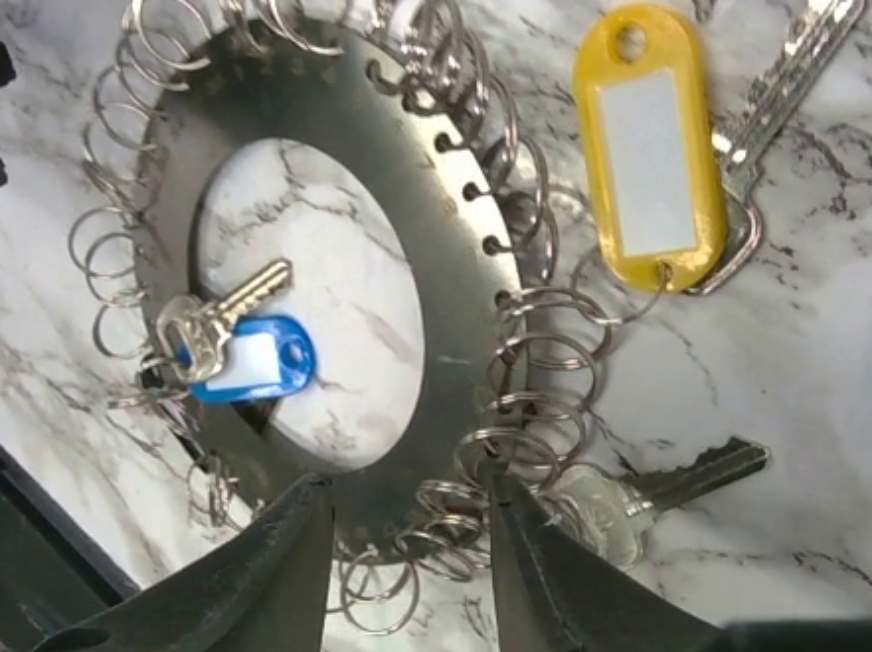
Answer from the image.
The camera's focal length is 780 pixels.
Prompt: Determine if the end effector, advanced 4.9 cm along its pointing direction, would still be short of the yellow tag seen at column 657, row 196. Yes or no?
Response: No

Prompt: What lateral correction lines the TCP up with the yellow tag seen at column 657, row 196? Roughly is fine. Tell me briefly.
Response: Estimate: 4 cm to the right.

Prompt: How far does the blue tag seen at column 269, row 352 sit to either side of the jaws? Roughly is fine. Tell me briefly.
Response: Best guess: 4 cm to the left.

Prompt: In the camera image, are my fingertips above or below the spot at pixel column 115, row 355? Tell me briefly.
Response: The fingertips appear below the spot at pixel column 115, row 355 in the camera image.

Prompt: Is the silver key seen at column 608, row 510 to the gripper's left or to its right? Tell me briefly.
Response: Should be right.

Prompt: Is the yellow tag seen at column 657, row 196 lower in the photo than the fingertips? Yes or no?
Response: No.

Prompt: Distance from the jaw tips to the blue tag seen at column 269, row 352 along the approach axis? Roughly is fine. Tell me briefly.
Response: 6 cm forward.

